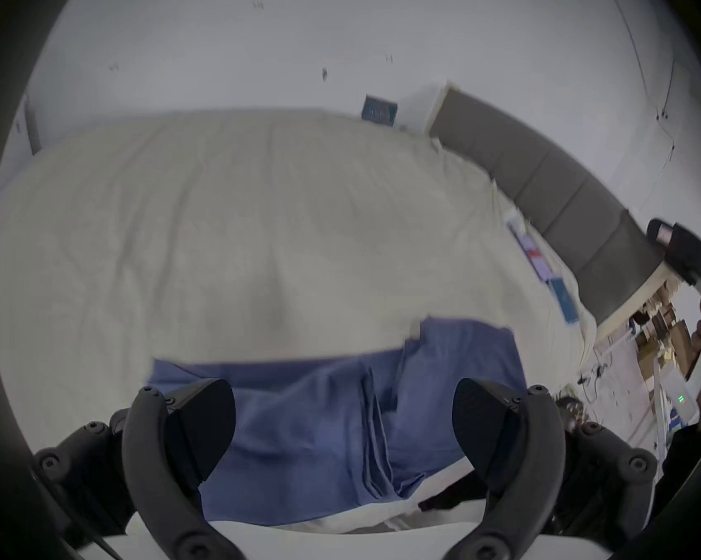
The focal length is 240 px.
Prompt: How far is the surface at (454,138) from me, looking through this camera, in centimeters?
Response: About 84.4 centimeters from the camera.

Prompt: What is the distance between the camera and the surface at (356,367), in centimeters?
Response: Approximately 23.1 centimeters.

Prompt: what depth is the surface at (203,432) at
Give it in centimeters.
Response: Close to 6.3 centimeters.

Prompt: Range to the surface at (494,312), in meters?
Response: It's about 0.355 meters away.

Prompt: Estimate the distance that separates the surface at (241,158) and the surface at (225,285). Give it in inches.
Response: Looks like 12.7 inches.

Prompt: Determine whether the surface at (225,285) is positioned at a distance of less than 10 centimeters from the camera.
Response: no

